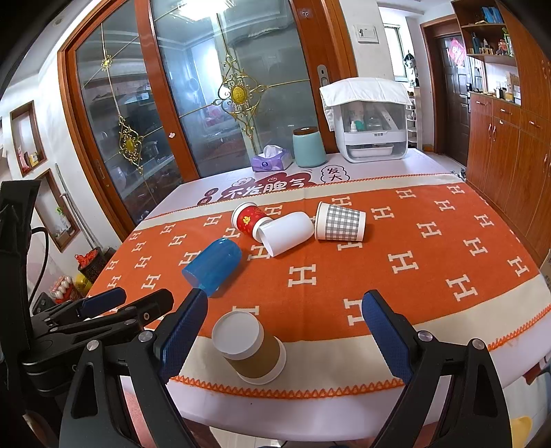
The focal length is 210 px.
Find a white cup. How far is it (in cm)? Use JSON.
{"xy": [286, 233], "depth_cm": 37.9}
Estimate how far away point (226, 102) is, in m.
0.75
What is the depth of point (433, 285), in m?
0.27
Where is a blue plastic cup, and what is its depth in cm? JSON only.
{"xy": [214, 267], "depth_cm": 34.5}
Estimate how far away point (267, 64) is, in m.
0.65
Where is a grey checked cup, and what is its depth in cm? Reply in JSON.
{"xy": [341, 222], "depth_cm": 35.8}
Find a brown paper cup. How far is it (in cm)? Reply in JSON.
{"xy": [251, 350], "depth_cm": 18.5}
